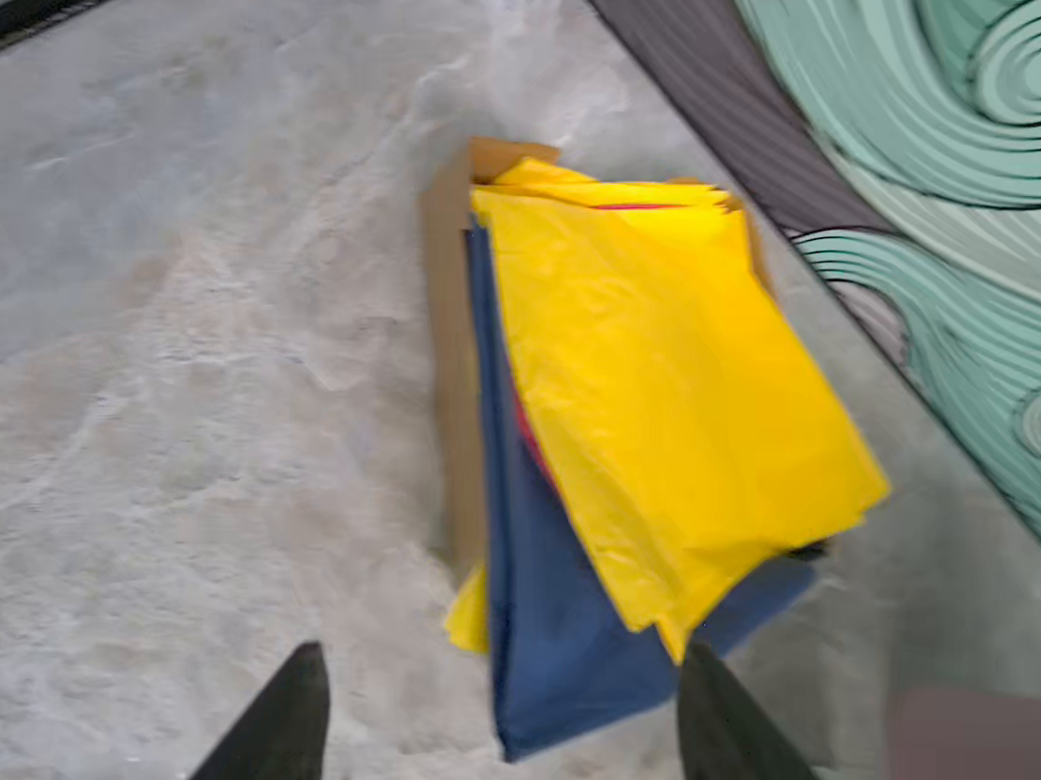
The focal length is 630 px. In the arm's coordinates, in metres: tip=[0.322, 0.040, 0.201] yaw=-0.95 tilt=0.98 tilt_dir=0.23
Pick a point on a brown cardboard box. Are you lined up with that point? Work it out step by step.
Brown cardboard box: pixel (445, 205)
Going straight down, the gripper lands at: (258, 633)
Gap right in the picture ≈ 0.058 m
Gap up in the picture ≈ 0.181 m
Picture right, in the arm's axes = (cos(yaw), sin(yaw)) = (cos(-0.95), sin(-0.95)) = (0.582, -0.813)
Picture up, in the arm's axes = (-sin(yaw), cos(yaw)) = (0.813, 0.582)
Move = gap right × picture right + gap up × picture up = 0.058 × (0.582, -0.813) + 0.181 × (0.813, 0.582) = (0.181, 0.058) m
Goal = tip + move = (0.322, 0.040) + (0.181, 0.058) = (0.503, 0.098) m
Length of the move = √(0.181² + 0.058²) = 0.190 m
Lined up (within 0.02 m)? 0.190 ≥ 0.02, so no
